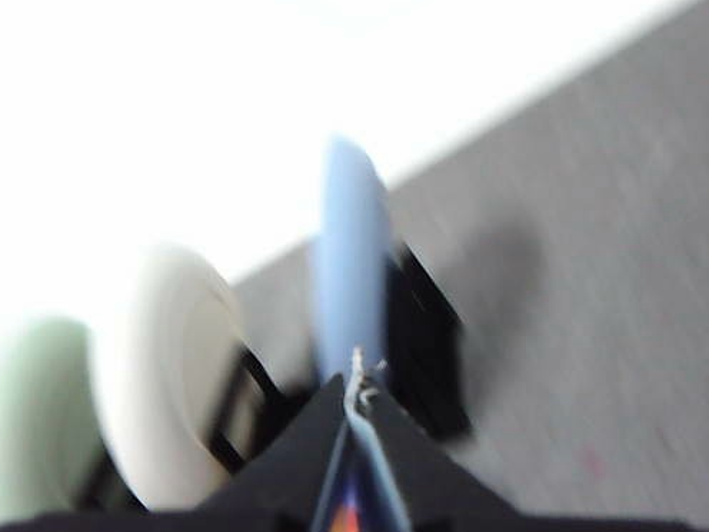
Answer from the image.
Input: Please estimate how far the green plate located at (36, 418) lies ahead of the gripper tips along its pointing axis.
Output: 28.9 cm
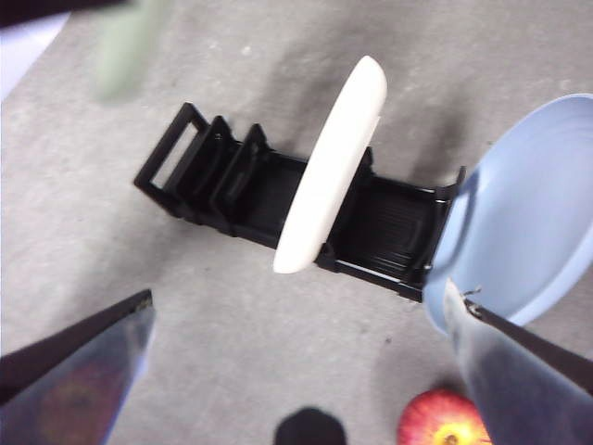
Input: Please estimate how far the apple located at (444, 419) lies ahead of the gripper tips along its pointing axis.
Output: 11.5 cm
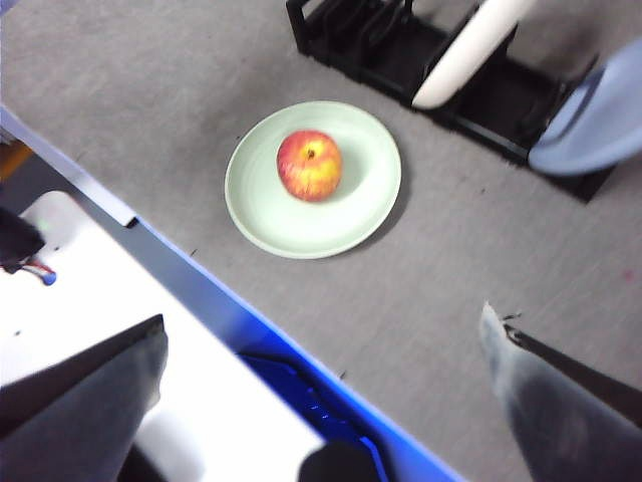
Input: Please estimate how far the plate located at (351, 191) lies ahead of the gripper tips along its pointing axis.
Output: 38.2 cm
